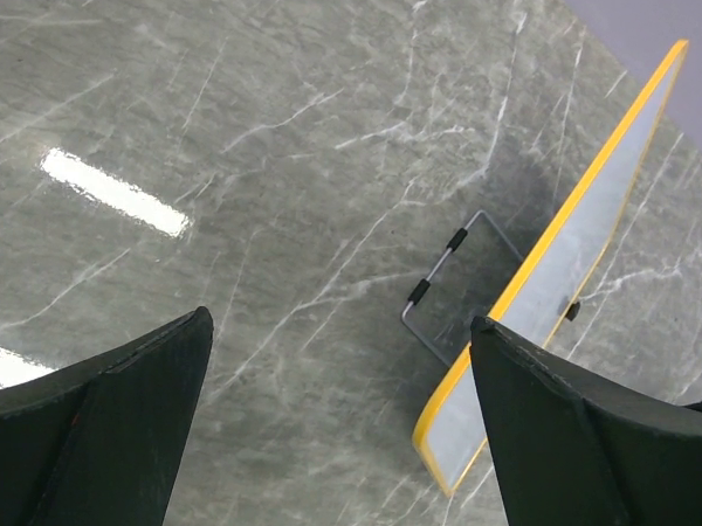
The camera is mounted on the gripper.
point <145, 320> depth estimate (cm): 34.9
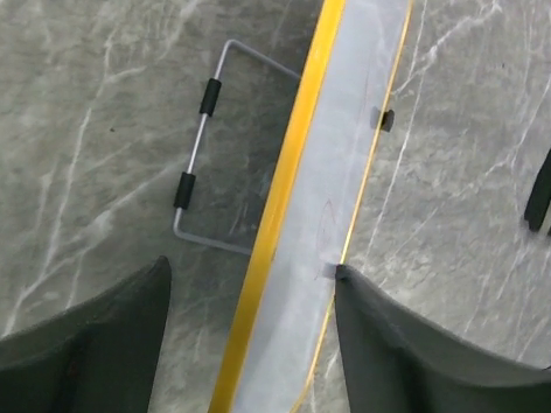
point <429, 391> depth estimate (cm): 6.1
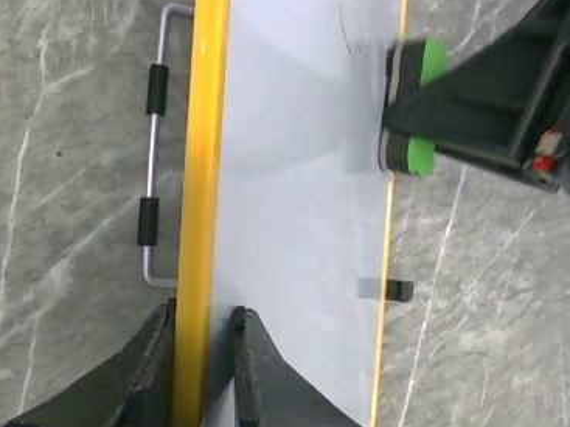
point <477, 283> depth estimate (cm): 46.2
